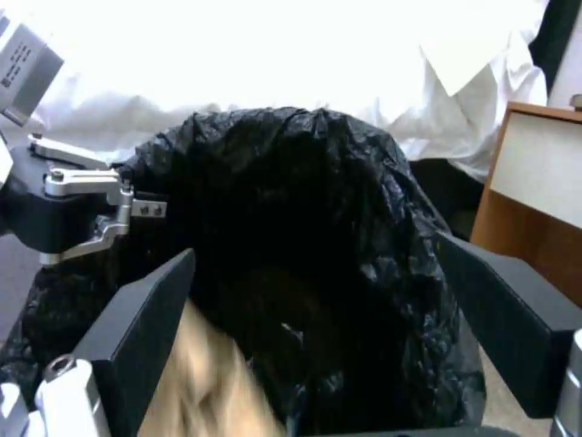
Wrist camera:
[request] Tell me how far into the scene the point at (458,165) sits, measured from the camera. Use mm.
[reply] That's 740 mm.
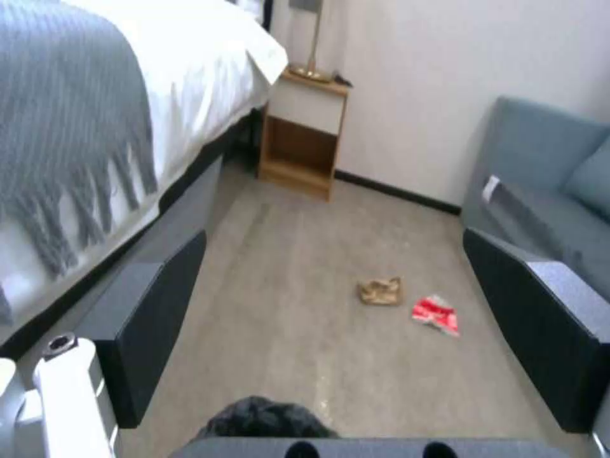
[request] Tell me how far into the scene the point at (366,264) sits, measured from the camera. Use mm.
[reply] That's 1301 mm.
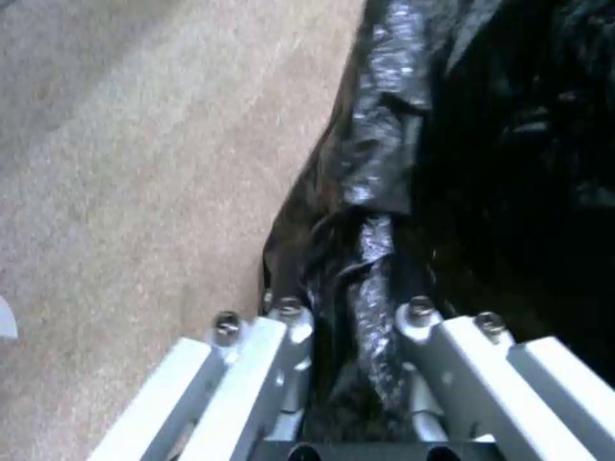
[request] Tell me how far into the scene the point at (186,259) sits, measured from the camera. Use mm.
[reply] That's 322 mm.
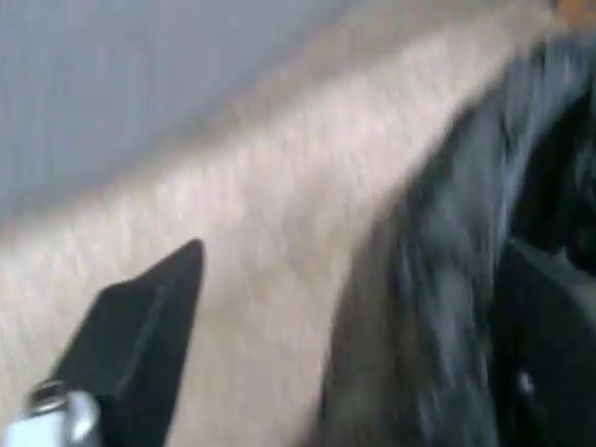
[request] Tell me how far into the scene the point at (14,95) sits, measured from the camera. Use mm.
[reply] That's 332 mm.
